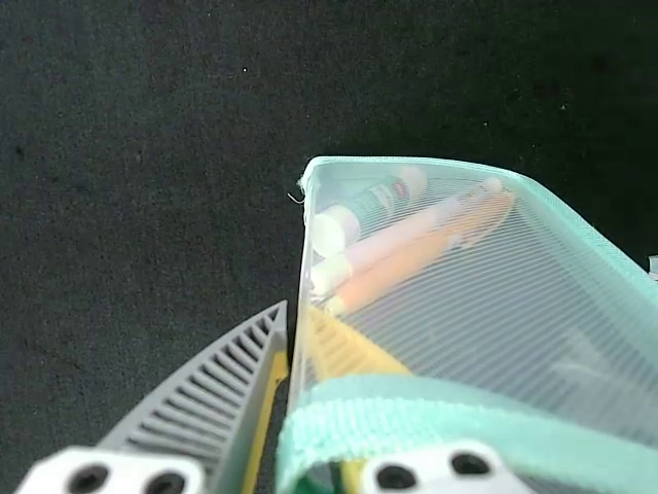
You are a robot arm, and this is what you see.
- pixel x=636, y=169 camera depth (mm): 237
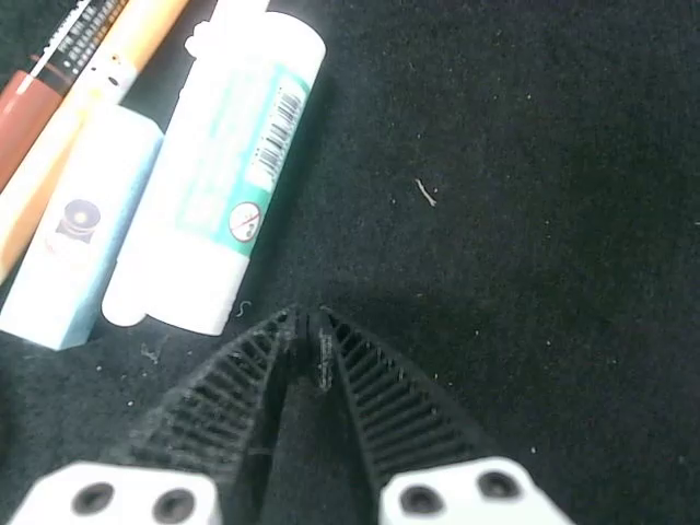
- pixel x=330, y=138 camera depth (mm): 147
